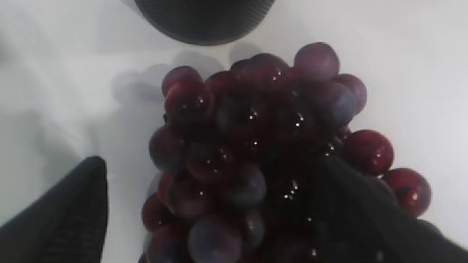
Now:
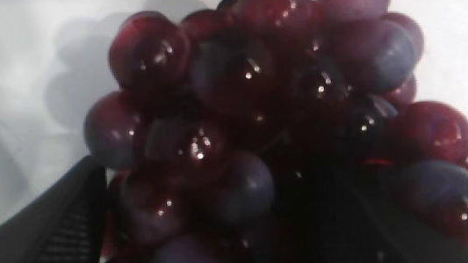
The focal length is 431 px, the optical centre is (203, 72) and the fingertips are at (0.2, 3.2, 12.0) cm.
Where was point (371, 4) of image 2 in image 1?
[326, 71]
